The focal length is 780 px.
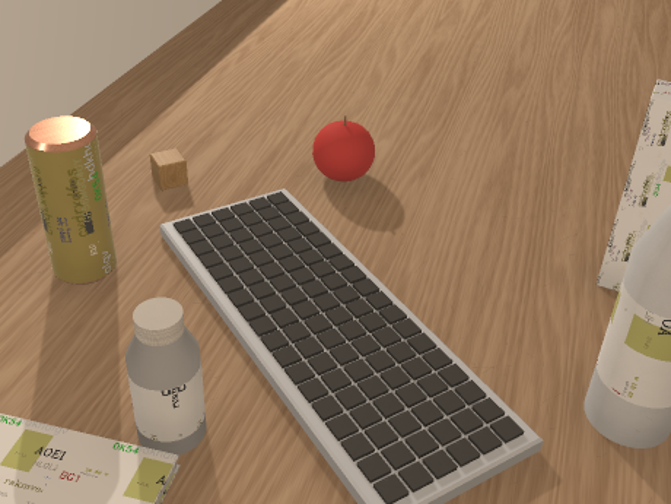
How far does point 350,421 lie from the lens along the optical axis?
1.736 ft

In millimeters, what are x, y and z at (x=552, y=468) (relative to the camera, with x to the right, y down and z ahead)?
(144, 143, 526)

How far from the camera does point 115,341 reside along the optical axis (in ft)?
1.989

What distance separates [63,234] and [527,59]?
71.3 centimetres

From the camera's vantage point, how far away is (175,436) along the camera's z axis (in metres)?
0.511

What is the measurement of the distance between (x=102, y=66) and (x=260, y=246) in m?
0.738

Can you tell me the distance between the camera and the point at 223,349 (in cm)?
60.3

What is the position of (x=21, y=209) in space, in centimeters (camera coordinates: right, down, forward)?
(-29.9, -4.0, 74.4)

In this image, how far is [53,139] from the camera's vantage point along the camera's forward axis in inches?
22.98

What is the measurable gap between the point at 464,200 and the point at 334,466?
0.357 meters

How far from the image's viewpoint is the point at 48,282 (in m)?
0.659

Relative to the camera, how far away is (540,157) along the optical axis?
2.829 feet

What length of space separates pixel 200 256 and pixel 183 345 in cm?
19.4

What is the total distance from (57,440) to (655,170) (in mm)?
476

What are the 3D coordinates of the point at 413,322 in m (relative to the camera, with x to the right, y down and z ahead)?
(0.061, 0.054, 0.611)

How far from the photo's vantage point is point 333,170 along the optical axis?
0.777 meters

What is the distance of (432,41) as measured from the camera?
1.122m
